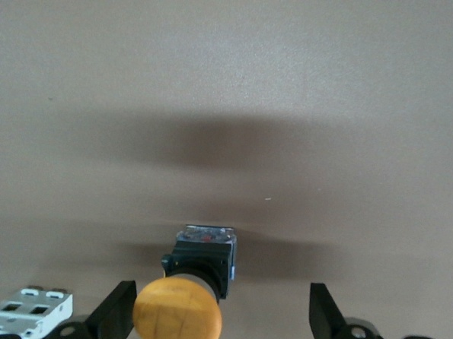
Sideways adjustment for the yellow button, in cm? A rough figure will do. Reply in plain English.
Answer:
2 cm left, roughly.
